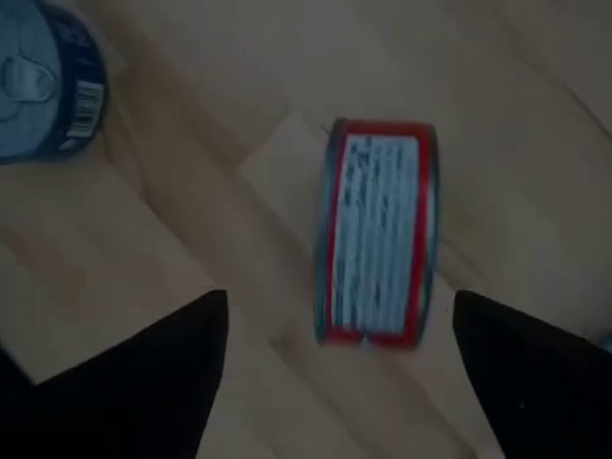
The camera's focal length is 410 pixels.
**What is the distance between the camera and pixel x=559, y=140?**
17.5 centimeters

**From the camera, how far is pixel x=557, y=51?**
16.9 centimeters

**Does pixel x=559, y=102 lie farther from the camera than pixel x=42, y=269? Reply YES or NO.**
NO

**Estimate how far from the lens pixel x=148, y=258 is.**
22.7 centimeters

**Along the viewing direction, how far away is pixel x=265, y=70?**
19.5 centimeters

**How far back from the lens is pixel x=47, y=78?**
18.5 centimeters

